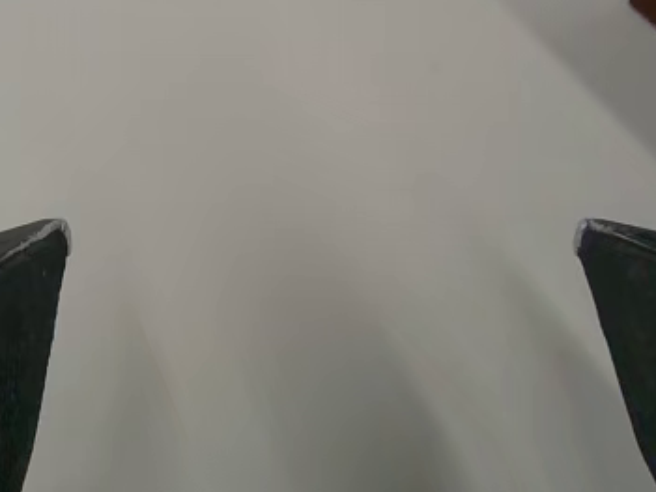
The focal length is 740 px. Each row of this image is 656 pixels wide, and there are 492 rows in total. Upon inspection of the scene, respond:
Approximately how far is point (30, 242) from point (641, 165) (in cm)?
14.3

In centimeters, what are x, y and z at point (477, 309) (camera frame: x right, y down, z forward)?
(2.8, 1.2, 14.7)

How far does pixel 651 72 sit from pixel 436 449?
0.395 ft

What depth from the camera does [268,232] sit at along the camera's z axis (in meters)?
0.153

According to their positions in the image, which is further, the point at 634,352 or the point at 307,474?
the point at 307,474

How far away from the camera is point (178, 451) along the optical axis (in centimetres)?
12.5

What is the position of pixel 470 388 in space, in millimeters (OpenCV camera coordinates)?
(25, 25, 137)

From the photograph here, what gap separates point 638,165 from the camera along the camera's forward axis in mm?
176

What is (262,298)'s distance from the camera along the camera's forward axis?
14.4 cm

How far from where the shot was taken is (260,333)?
14.0 cm

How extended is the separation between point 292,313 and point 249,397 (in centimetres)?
1.9

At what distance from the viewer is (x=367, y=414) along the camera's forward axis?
134mm

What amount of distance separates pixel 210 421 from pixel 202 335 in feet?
0.054

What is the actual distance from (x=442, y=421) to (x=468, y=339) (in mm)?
17

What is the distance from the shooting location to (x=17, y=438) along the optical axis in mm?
78

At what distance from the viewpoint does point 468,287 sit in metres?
0.149

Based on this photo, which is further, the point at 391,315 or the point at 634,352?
the point at 391,315

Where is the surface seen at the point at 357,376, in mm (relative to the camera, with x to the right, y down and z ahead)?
(5, 23, 137)

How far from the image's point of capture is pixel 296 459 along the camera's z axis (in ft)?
0.420

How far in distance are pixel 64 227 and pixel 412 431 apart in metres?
0.070
